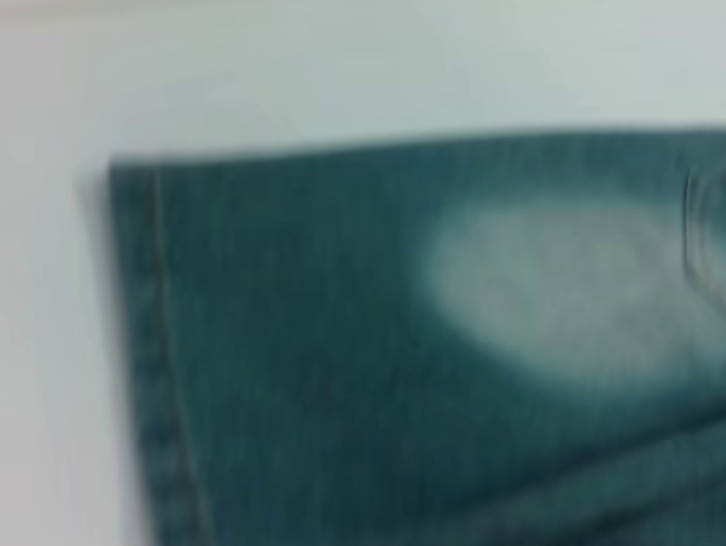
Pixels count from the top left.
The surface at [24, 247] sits 13.0 inches from the camera.
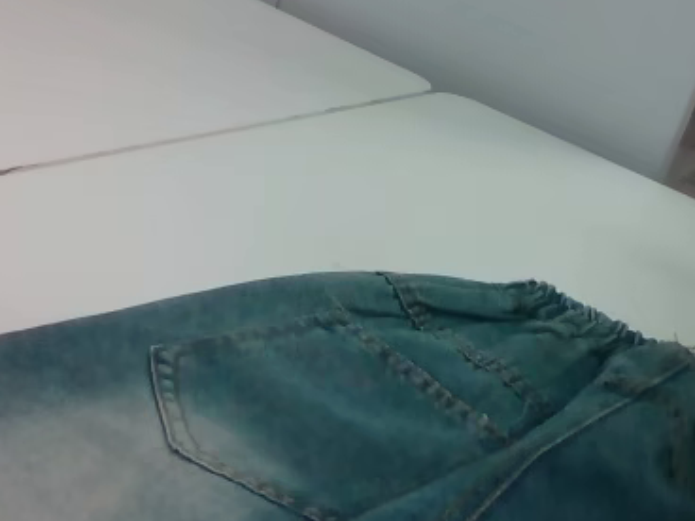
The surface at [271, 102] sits 31.1 inches from the camera.
